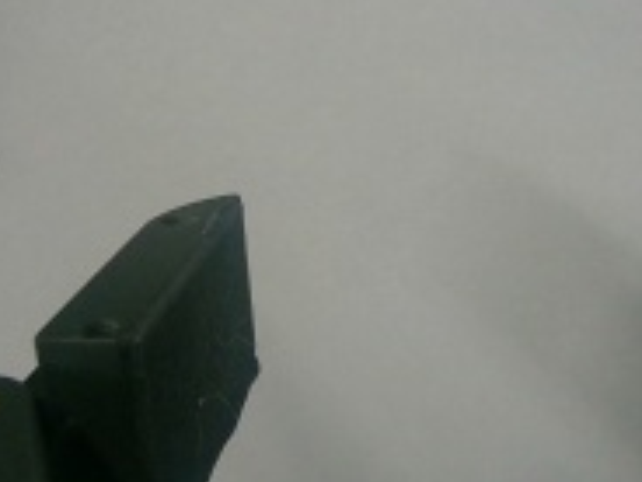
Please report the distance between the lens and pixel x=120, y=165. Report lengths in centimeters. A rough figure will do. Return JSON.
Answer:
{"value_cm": 22}
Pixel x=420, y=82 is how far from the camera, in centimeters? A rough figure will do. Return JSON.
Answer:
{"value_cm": 18}
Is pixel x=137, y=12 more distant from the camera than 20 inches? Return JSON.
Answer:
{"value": false}
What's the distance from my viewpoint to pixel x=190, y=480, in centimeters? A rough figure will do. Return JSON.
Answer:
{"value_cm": 8}
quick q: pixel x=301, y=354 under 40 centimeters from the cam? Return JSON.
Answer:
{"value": true}
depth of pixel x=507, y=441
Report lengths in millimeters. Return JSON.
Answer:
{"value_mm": 132}
